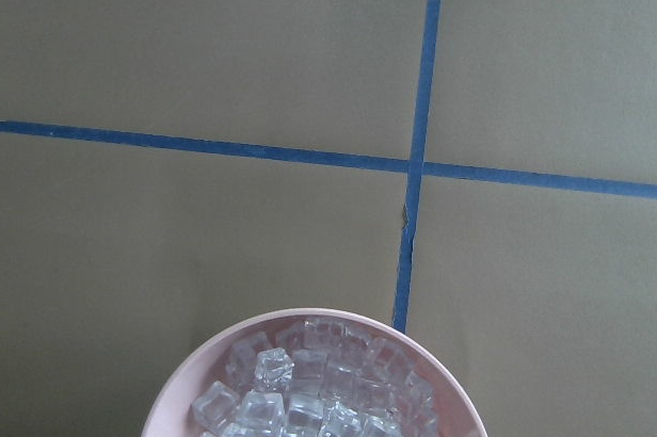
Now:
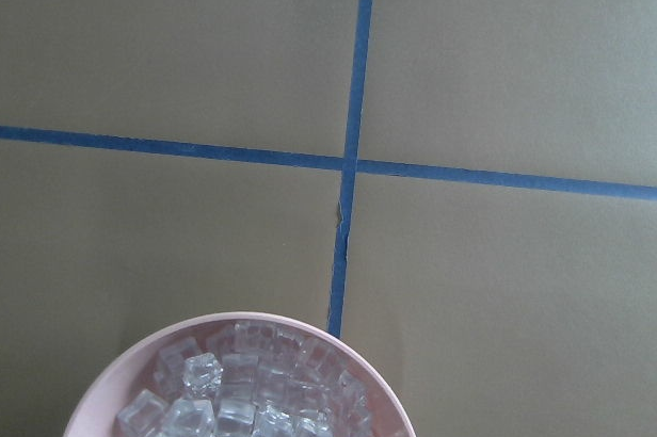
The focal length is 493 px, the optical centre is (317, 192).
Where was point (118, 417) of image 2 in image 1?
[193, 406]
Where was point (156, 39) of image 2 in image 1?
[229, 46]
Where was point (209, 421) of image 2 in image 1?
[279, 414]
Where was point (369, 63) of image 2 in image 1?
[436, 66]
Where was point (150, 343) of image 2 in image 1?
[229, 335]
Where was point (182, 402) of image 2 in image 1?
[254, 394]
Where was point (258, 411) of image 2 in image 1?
[326, 407]
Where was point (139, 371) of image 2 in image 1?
[212, 364]
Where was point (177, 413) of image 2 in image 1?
[249, 404]
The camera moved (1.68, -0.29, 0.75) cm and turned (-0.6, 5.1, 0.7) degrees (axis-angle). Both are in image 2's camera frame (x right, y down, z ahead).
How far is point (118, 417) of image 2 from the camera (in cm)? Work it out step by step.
Match in image 1: (193, 406)
Lens distortion: small
Without the rotation = (193, 406) rotated by (0.6, -5.1, -0.7) degrees = (149, 407)
Parallax in x = 149 - 118 = 31 px
Pixels from centre = 149 - 317 = -168 px
Depth = (focal length * move right - pixels from centre * move ahead) / parallax = (493 * 1.68 - (-168) * 0.75) / 31 = (828.24 - (-126)) / 31 = 954.24 / 31 = 30.8 cm
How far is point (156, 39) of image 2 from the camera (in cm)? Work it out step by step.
Match in image 1: (229, 46)
Lens distortion: small
Without the rotation = (229, 46) rotated by (0.6, -5.1, -0.7) degrees = (181, 39)
Parallax in x = 181 - 156 = 25 px
Pixels from centre = 181 - 317 = -136 px
Depth = (focal length * move right - pixels from centre * move ahead) / parallax = (493 * 1.68 - (-136) * 0.75) / 25 = (828.24 - (-102)) / 25 = 930.24 / 25 = 37.2 cm
